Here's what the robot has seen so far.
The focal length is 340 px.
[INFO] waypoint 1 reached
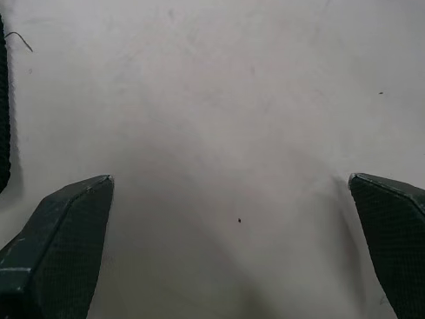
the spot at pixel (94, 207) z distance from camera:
8.3 cm
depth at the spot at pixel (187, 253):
9.8 cm
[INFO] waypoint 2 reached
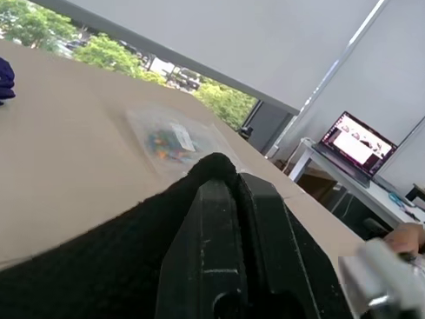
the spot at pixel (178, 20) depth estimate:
81.3 cm
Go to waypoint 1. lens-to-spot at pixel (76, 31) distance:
13.5 cm
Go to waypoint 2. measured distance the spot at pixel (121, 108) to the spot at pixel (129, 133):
6.7 cm
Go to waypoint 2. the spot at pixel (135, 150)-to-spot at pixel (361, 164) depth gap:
89.1 cm
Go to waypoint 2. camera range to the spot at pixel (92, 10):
66.6 cm
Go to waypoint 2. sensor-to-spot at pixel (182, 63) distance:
89.7 cm
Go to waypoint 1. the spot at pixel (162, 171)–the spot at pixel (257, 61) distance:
6.3 cm
